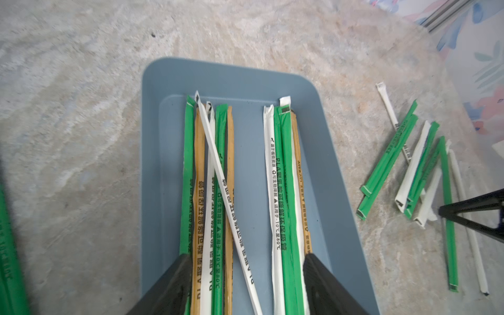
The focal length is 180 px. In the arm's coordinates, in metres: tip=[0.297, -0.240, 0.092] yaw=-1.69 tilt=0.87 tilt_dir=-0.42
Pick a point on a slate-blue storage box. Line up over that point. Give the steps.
Slate-blue storage box: pixel (163, 164)
Going straight down, the gripper lands at: (224, 248)
Offset right in the picture ≈ -0.060 m
Offset up in the picture ≈ 0.068 m
Picture right, in the arm's axes = (cos(yaw), sin(yaw)) = (cos(-1.69), sin(-1.69)) = (-0.119, -0.993)
Picture up, in the arm's axes = (-sin(yaw), cos(yaw)) = (0.993, -0.119)
Move = offset right · picture right + offset up · picture up = -0.060 · (-0.119, -0.993) + 0.068 · (0.993, -0.119) = (0.075, 0.051) m
New position = tip + move = (0.297, -0.240) + (0.075, 0.051) = (0.372, -0.189) m
Distance to move = √(0.075² + 0.051²) = 0.091 m
Already lined up (within 0.02 m)? 0.091 ≥ 0.02, so no
